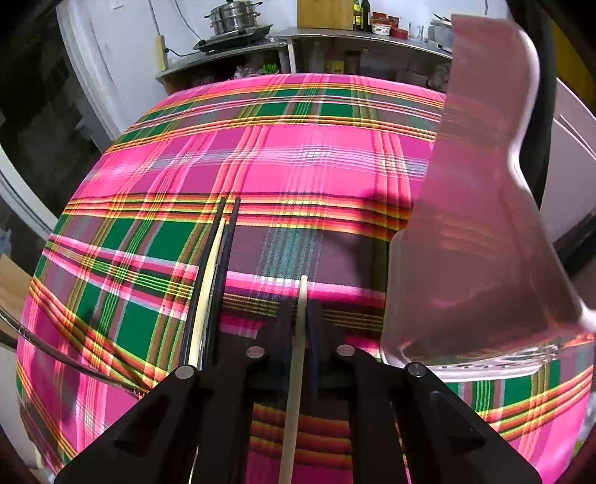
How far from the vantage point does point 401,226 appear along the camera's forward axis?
150mm

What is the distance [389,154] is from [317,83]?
8.81 inches

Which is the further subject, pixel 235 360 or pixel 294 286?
pixel 294 286

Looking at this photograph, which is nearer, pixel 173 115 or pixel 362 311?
pixel 362 311

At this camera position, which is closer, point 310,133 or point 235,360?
point 235,360

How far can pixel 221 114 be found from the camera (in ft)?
0.882

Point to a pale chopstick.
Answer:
(296, 357)

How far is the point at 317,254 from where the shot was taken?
14.4 centimetres

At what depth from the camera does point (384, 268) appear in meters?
0.136

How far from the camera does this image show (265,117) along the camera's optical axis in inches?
9.54

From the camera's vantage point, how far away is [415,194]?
0.161 m

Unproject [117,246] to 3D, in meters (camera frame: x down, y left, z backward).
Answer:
(-0.003, 0.171, -0.170)

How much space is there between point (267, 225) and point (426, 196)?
0.344 feet

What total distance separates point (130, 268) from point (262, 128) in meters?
0.197

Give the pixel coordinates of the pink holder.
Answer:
(477, 223)

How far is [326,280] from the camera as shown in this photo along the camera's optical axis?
5.31 inches

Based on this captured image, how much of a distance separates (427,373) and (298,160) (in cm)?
18.3

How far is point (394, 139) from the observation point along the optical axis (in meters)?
0.200

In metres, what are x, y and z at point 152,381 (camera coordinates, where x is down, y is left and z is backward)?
(0.087, 0.095, -0.111)
